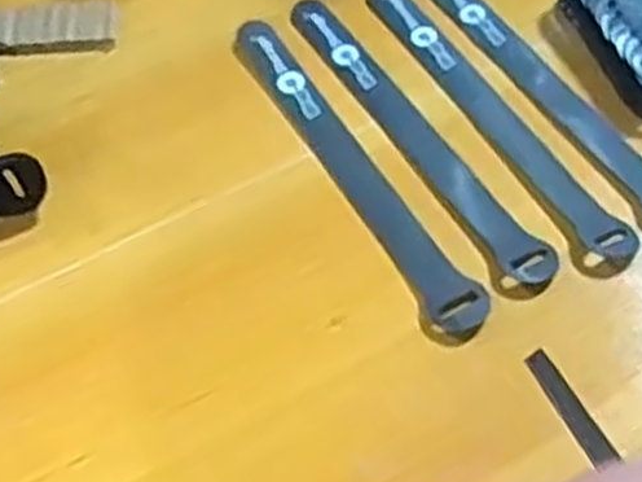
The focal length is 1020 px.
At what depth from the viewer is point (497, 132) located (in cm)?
48.6

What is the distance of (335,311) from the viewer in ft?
1.45

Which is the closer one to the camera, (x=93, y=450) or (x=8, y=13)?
(x=93, y=450)

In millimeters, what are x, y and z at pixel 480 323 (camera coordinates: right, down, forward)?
(68, 35, 426)

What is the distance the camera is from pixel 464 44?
1.707 feet

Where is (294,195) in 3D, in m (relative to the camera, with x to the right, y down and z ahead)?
(-0.012, -0.021, 0.478)

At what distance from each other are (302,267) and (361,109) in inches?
3.68

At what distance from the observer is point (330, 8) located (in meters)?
0.55

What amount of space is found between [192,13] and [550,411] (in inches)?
11.44

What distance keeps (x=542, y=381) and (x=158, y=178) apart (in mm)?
203

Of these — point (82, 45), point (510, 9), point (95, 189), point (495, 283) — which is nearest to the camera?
point (495, 283)

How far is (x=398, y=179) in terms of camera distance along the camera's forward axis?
47.5cm

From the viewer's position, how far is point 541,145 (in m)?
0.48

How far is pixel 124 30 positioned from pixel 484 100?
19.5 cm

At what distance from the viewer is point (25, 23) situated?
1.839 feet

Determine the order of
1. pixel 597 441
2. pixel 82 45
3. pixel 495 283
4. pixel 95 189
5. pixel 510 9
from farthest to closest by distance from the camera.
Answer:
pixel 510 9 → pixel 82 45 → pixel 95 189 → pixel 495 283 → pixel 597 441

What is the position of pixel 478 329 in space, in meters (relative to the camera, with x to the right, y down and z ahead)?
(0.067, 0.038, 0.426)

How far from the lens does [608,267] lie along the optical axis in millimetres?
435

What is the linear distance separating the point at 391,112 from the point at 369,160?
3.0 centimetres

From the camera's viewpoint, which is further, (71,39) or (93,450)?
(71,39)

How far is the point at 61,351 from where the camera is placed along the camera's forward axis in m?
0.44

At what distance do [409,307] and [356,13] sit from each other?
0.18 meters
